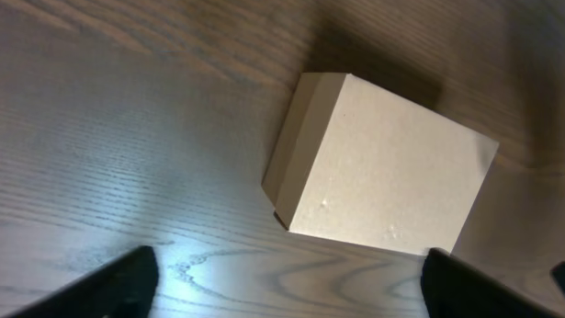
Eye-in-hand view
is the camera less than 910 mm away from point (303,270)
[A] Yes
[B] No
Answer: [A] Yes
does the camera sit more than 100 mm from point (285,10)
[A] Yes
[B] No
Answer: [A] Yes
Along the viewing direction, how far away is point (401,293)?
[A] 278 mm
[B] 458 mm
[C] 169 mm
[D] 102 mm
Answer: [B] 458 mm
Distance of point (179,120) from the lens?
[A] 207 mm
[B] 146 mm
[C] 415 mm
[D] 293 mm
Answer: [D] 293 mm
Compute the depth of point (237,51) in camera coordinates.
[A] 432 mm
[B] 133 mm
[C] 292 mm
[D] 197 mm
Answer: [C] 292 mm
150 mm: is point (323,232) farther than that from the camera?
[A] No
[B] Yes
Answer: [B] Yes
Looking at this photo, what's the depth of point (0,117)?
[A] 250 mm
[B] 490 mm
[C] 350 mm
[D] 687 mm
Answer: [A] 250 mm
